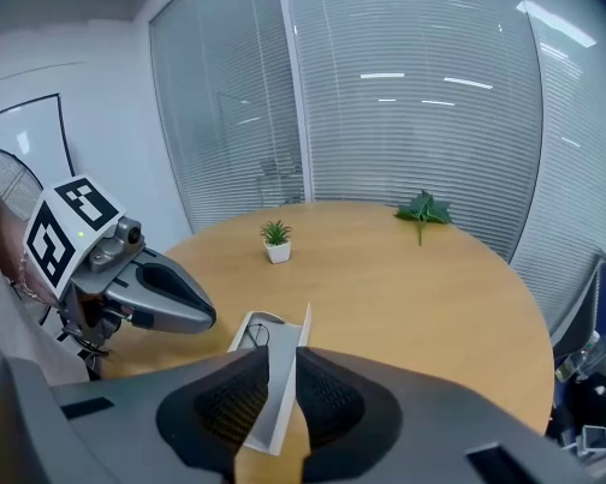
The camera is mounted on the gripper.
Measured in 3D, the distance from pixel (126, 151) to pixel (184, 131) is 56.9 centimeters.
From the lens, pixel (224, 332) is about 24.7 centimeters away.
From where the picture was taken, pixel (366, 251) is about 45.3 centimeters away.
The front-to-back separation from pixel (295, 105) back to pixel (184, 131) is 29.3 centimeters.
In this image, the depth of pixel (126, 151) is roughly 103.5 centimeters.
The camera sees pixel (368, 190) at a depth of 88.2 centimeters.
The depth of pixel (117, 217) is 12.4 centimeters.
